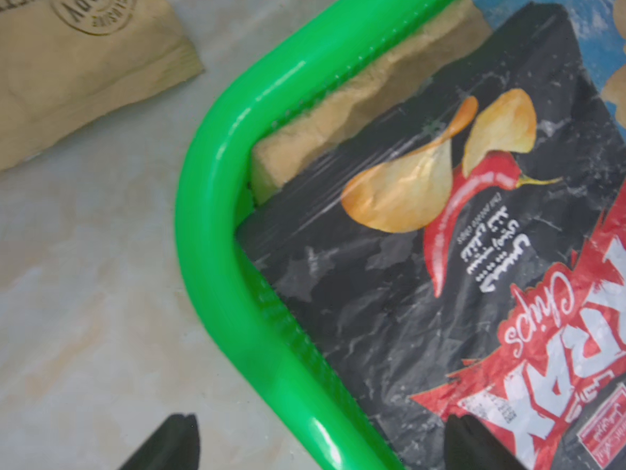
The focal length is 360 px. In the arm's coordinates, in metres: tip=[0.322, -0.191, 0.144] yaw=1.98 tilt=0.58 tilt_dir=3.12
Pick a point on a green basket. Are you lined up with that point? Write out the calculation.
Green basket: at (257, 334)
Where the gripper would land: (282, 372)
Offset right in the image ≈ -0.008 m
Offset up in the image ≈ 0.013 m
Image right, in the arm's axes = (cos(yaw), sin(yaw)) = (cos(1.98), sin(1.98)) = (-0.398, 0.917)
Image up, in the arm's axes = (-sin(yaw), cos(yaw)) = (-0.917, -0.398)
Move = offset right × image right + offset up × image up = -0.008 × (-0.398, 0.917) + 0.013 × (-0.917, -0.398) = (-0.009, -0.013) m
Target = tip + move = (0.322, -0.191) + (-0.009, -0.013) = (0.313, -0.204) m
Distance to move = √((-0.009)² + (-0.013)²) = 0.016 m
Lined up (within 0.02 m)? 0.016 < 0.02, so yes
